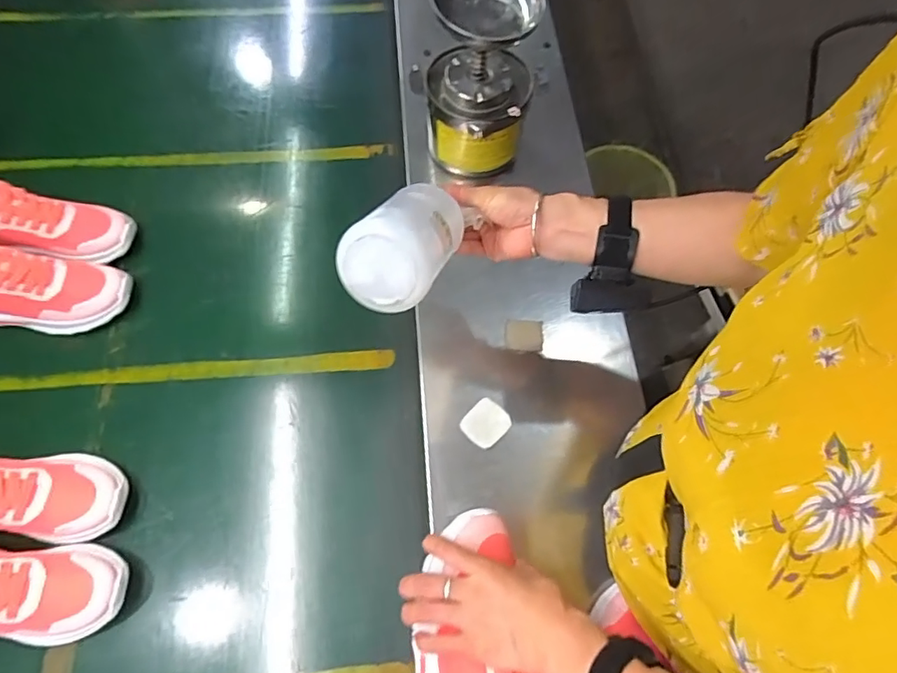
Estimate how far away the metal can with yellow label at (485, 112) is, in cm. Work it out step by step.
Opposite edges: (477, 46), (477, 179)
Real span ≈ 18.8 cm
Span in pixels = 179 − 46 = 133 px
Focal length ≈ 540 px
Depth = focal length × real span ÷ span in pixels = 540 × 18.8 ÷ 133 = 76.3 cm
